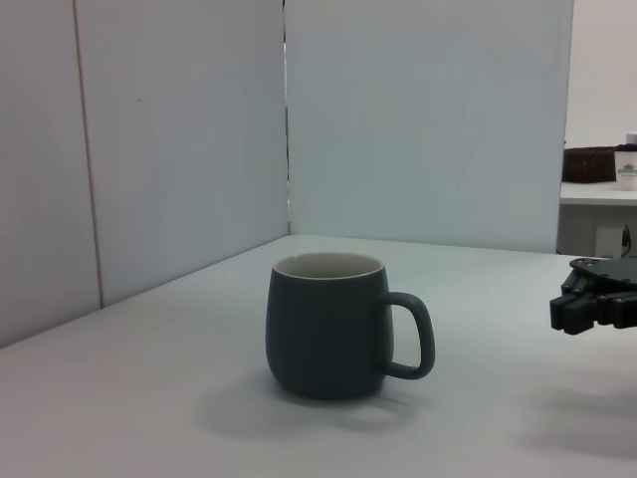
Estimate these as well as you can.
breadth of the grey cup - 11cm
